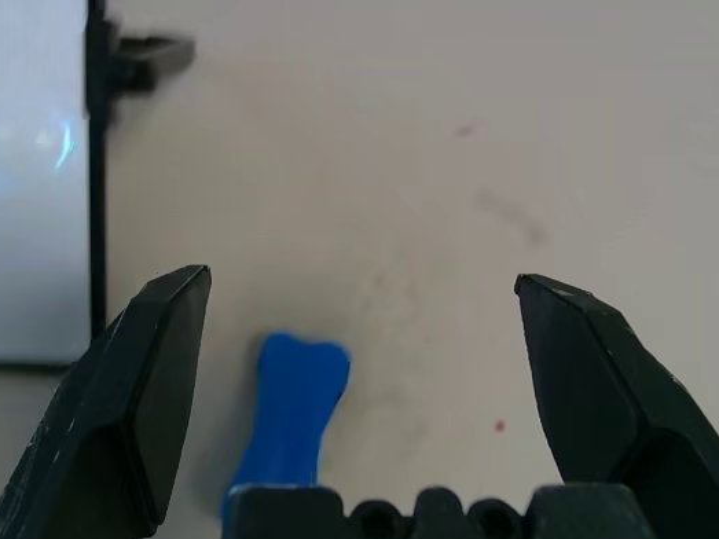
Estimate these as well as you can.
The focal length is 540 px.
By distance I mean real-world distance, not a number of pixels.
est. distance pixel (202, 246) to pixel (172, 201) - 2.3 centimetres
more remote of pixel (336, 524) and pixel (202, 246) - pixel (202, 246)
pixel (129, 349) camera depth - 8.4 centimetres
depth of pixel (176, 432) - 9.6 centimetres
true distance pixel (26, 483) to pixel (131, 446) - 1.4 centimetres
pixel (172, 201) depth estimate - 21.4 centimetres
pixel (131, 446) depth - 7.4 centimetres
pixel (176, 432)–pixel (336, 524) distance - 4.7 centimetres
